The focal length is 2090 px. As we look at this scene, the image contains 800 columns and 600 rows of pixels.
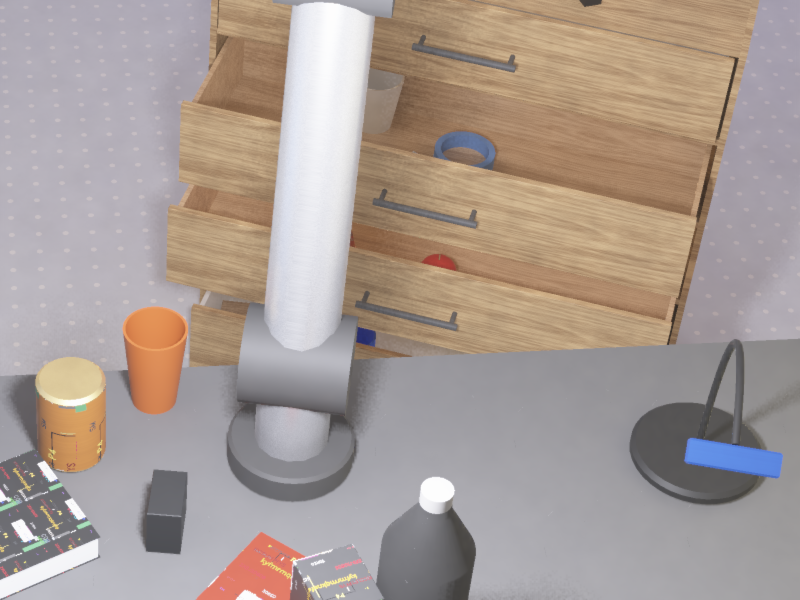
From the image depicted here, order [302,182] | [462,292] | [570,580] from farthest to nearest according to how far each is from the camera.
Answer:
[462,292], [570,580], [302,182]

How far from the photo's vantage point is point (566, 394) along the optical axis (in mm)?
2437

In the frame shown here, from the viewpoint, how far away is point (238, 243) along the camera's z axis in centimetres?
317.9

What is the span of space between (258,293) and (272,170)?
8.30 inches

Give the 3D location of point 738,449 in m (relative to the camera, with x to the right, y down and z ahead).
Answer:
(0.327, 0.144, 2.019)

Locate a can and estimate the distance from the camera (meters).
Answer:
[71,414], 2.210 meters

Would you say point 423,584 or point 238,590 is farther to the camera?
point 238,590

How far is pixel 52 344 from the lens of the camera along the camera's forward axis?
142.47 inches

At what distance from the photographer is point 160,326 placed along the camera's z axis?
7.663ft

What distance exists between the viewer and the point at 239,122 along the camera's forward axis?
309.3 cm

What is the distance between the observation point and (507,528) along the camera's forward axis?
89.47 inches

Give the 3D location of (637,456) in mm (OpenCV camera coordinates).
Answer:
(267, 176, 2350)

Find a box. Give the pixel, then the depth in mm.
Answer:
(166, 511), 2165 mm

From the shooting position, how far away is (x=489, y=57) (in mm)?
3126

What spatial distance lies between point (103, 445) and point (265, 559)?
0.234 metres

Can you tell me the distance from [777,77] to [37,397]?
2563 millimetres

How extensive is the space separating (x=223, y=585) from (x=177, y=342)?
1.023ft

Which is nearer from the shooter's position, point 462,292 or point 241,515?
point 241,515

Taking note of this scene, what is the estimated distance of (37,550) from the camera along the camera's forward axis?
2146 millimetres
